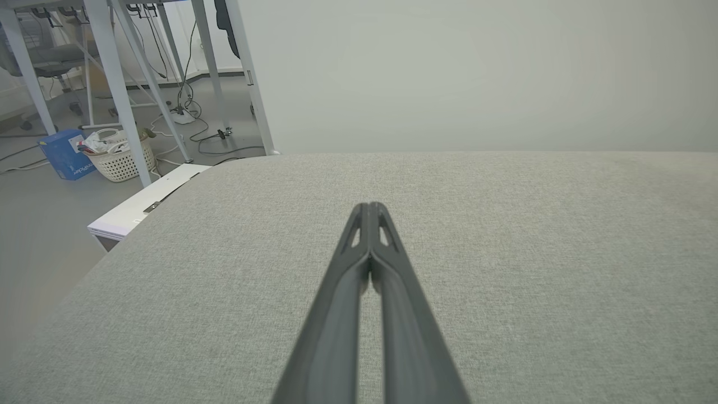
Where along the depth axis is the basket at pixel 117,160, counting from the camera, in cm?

113.7

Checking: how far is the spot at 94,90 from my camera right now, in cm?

202.3

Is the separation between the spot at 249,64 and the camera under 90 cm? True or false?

true

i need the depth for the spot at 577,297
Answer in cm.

21.5

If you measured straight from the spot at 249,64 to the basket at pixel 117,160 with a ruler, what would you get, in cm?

94.4

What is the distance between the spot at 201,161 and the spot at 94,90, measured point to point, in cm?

160.6

